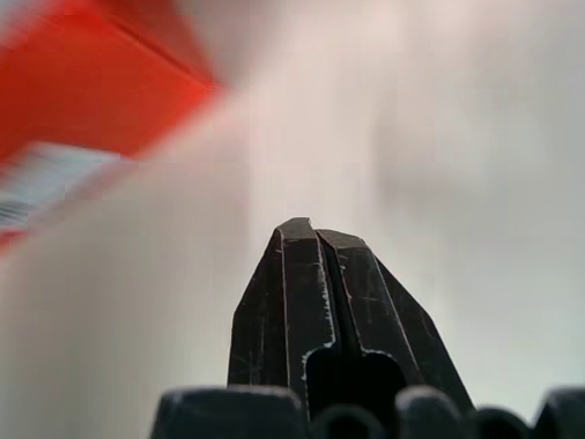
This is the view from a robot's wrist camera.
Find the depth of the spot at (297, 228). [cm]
about 8.4 centimetres
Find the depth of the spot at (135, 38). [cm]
about 12.8 centimetres
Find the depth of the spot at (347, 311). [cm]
about 6.8 centimetres
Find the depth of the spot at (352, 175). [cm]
about 15.9 centimetres
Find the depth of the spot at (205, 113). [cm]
about 17.9 centimetres
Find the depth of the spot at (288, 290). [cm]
about 6.9 centimetres
